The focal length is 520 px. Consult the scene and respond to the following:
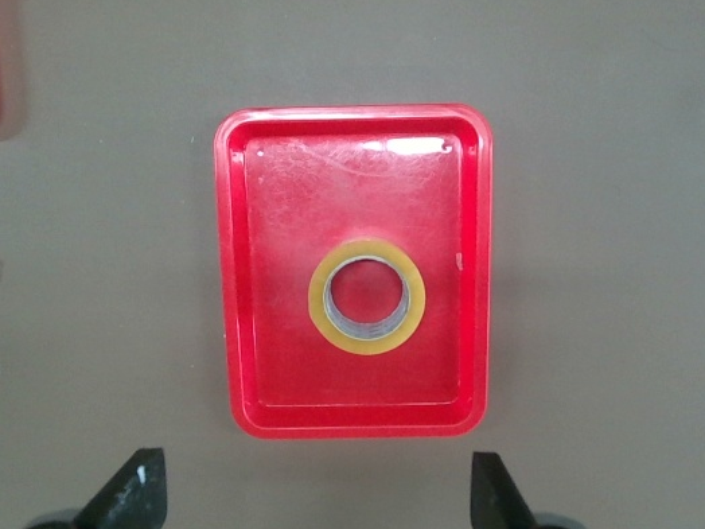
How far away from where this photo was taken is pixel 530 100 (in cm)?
51.6

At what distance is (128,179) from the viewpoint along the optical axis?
53.7cm

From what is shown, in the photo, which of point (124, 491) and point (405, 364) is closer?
point (124, 491)

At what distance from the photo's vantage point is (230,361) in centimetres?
53.6

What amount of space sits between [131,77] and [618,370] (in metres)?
0.592

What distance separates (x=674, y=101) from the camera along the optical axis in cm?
51.3

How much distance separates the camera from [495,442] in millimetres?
570

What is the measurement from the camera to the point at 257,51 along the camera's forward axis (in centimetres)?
51.6

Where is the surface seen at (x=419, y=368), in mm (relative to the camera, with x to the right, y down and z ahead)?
(72, 112, 559)

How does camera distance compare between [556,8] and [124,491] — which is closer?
[124,491]

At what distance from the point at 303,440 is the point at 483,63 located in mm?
438

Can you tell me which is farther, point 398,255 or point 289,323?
point 289,323

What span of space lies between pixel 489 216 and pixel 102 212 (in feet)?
1.294

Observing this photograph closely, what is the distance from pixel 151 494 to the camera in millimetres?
140

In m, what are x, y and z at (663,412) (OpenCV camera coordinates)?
(0.343, 0.163, 0.560)

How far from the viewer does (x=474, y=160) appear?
50.8 cm

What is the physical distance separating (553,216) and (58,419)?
0.581 meters

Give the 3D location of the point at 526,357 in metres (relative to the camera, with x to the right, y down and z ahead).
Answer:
(0.187, 0.100, 0.555)

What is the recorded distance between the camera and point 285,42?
1.685ft

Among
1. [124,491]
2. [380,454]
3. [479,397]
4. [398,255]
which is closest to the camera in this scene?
[124,491]

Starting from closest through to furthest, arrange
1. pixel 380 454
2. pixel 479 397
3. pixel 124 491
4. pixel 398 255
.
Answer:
pixel 124 491 → pixel 398 255 → pixel 479 397 → pixel 380 454

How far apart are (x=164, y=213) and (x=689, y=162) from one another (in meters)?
0.538

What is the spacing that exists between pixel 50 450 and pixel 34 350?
0.384ft
